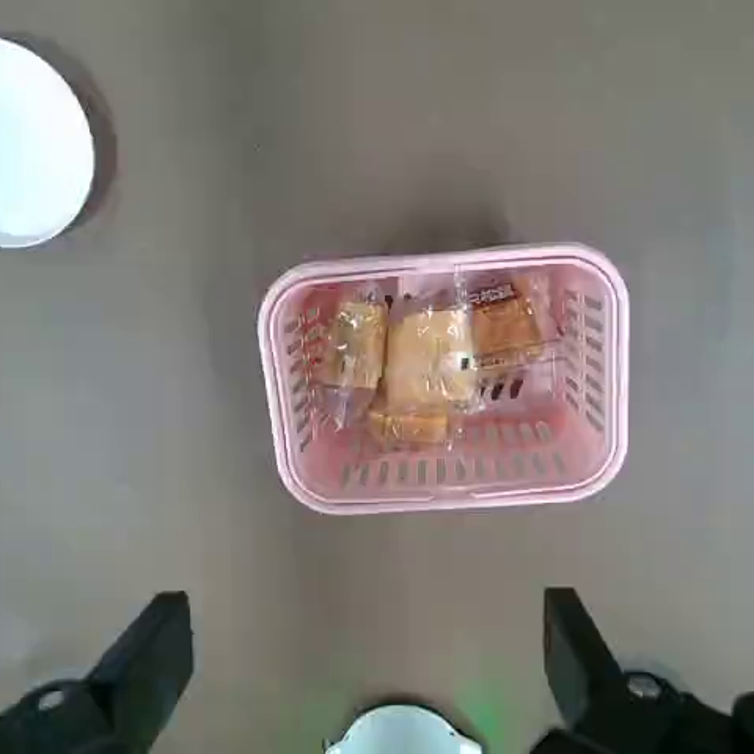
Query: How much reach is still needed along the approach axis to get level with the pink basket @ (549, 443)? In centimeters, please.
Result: 39.7 centimeters more.
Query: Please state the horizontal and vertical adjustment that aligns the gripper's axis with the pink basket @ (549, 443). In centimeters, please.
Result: Go 13.8 centimeters right and 5.0 centimeters down.
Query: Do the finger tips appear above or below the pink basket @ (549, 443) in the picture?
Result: The finger tips appear below the pink basket @ (549, 443) in the picture.
